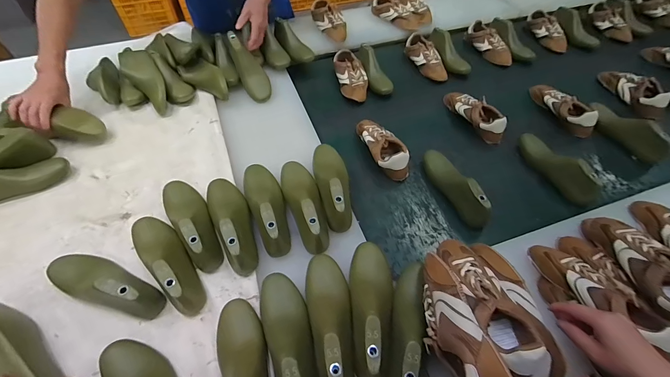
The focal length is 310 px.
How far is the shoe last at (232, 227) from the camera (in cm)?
62.4
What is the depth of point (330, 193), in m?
0.642
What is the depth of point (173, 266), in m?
0.543
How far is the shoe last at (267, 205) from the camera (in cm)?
64.2
